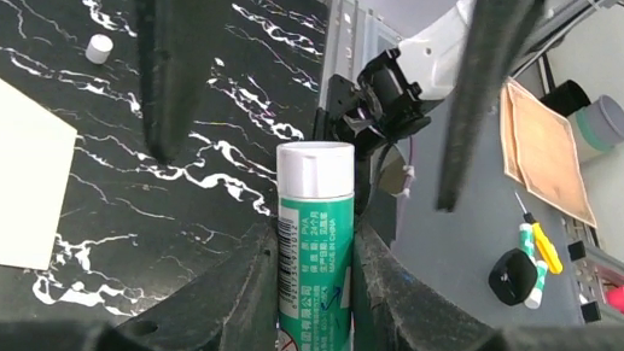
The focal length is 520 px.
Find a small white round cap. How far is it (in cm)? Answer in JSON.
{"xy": [312, 162], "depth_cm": 12.3}
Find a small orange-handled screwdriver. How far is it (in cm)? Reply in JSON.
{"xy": [547, 249], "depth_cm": 79.9}
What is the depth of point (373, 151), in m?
0.675
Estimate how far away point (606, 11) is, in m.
2.991
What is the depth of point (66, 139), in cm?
45.3
